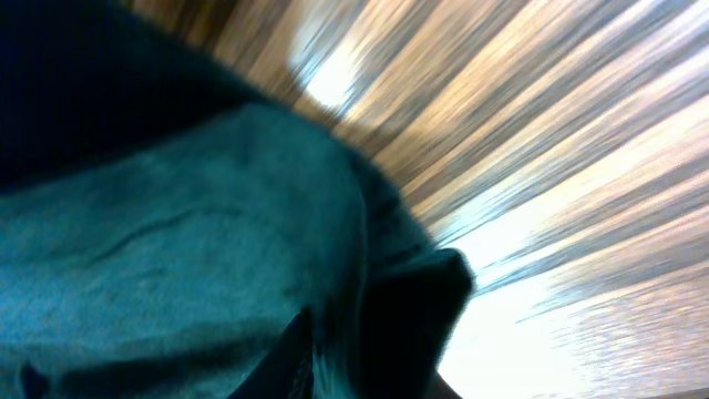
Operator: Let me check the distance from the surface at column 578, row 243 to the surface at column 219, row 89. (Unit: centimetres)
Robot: 7.7 centimetres.
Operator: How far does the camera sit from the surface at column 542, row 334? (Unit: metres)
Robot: 0.101 metres.
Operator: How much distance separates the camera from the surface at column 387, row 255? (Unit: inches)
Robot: 3.3 inches.
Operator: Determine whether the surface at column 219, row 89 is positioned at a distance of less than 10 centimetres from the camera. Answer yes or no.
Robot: Yes.
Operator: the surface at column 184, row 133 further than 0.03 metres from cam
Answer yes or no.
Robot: Yes.
